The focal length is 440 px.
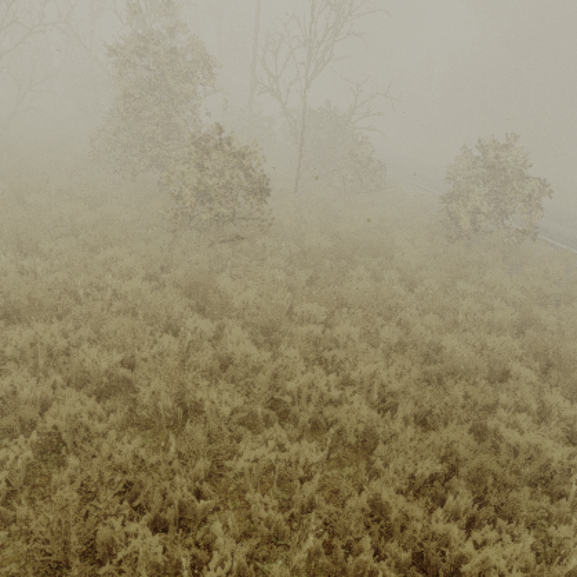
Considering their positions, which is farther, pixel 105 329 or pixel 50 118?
pixel 50 118

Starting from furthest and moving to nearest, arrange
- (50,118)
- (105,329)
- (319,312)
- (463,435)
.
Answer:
(50,118), (319,312), (105,329), (463,435)

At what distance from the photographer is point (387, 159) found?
3105 cm

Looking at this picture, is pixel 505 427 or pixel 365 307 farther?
pixel 365 307

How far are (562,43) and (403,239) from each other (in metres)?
28.9

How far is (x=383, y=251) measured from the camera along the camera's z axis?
11.1m

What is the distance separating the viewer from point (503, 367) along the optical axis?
6954mm

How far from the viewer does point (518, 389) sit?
6665 mm

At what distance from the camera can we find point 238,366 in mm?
6043

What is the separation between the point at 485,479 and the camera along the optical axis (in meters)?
4.71

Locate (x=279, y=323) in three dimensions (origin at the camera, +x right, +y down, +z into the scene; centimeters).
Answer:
(-14, 57, 710)

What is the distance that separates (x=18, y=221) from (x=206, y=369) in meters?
6.27

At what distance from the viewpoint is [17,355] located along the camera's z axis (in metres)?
5.33

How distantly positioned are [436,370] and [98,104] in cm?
2710

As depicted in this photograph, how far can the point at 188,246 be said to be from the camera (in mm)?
9874

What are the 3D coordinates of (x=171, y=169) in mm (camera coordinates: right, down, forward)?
(-2662, -2726, 10112)

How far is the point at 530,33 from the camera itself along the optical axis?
3094 centimetres

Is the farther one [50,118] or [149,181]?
[50,118]

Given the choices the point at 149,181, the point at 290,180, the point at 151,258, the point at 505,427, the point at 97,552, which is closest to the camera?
the point at 97,552

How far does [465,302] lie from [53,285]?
23.1 ft

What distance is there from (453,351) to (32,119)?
24.6 m
